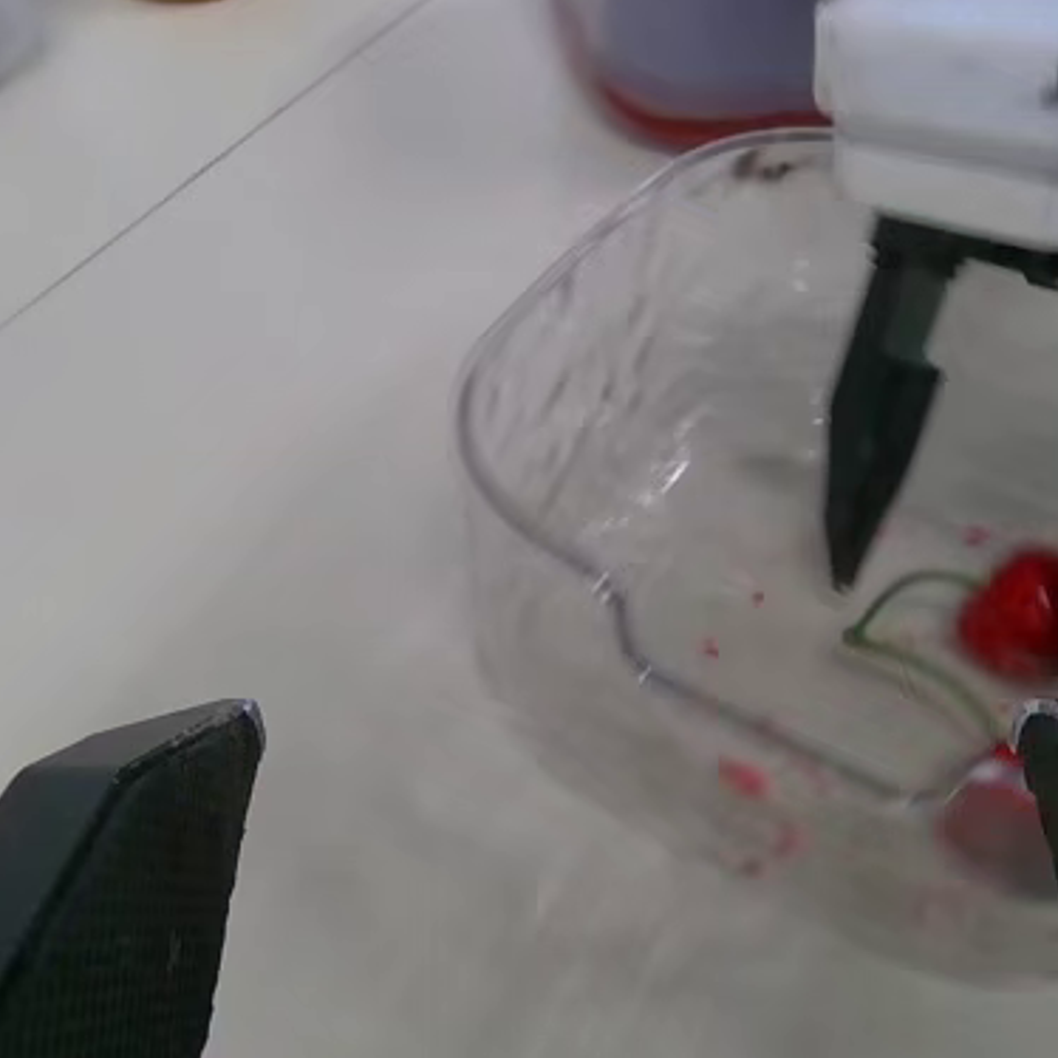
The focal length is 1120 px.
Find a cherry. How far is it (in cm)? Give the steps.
Pixel: (1019, 623)
Edges: (998, 675), (1042, 550)
Span in the image = √((1042 - 998)² + (675 - 550)²) = 133 px
True span ≈ 2.7 cm
Distance from the camera = focal length × true span / span in the image = 1120 × 2.7 / 133 = 22.7 cm
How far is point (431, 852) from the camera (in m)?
0.217
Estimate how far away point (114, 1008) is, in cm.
6.8
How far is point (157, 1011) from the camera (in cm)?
7.4
